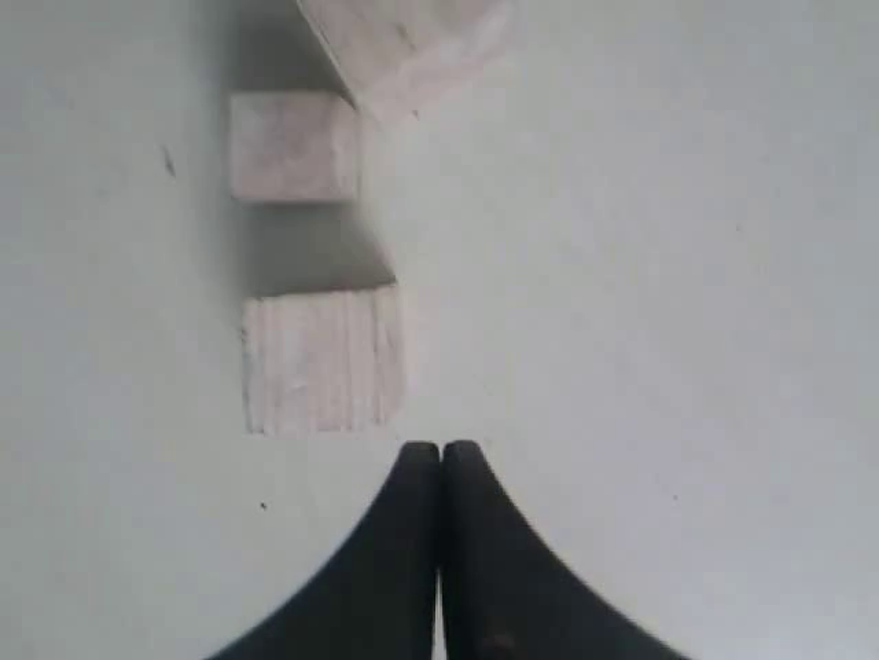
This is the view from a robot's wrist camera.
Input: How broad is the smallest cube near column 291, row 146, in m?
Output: about 0.050 m
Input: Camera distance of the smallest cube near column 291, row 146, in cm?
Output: about 24.1 cm
